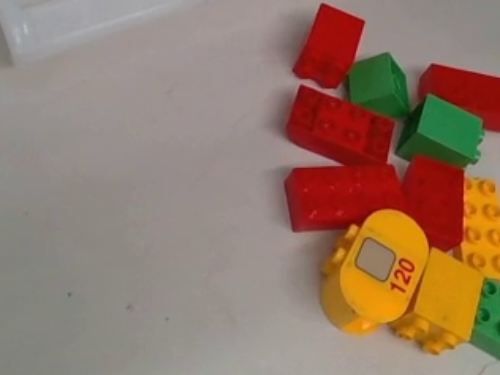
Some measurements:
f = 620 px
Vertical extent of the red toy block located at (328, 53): 32 mm.
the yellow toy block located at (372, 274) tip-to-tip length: 69 mm.
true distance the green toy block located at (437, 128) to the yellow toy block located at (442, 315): 111 mm.
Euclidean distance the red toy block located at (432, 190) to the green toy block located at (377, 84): 73 mm.
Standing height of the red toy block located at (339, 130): 22 mm.
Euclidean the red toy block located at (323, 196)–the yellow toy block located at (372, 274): 51 mm.
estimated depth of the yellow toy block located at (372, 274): 314 mm.
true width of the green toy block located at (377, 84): 39 mm.
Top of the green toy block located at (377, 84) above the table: 31 mm.
